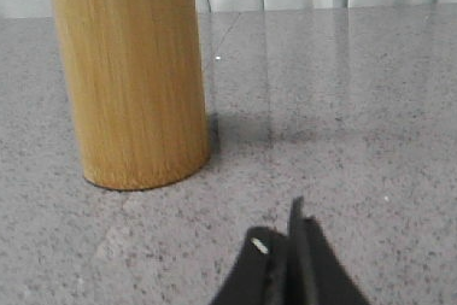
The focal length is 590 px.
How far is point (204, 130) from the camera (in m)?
0.37
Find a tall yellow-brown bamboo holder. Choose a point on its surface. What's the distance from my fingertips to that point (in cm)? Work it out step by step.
Where the fingertips would meet: at (288, 269), depth: about 11.7 cm
Tall yellow-brown bamboo holder: at (123, 3), depth: about 31.0 cm
Forward = object depth - fingertip depth = 31.0 - 11.7 = 19.3 cm
Right of the fingertips: about -8.1 cm
Down from the fingertips: about -8.6 cm
Total distance = sqrt(forward^2 + right^2 + down^2) = sqrt(19.3^2 + (-8.1)^2 + (-8.6)^2) = 22.6 cm
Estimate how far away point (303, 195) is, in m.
0.34
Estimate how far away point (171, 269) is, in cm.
28.3
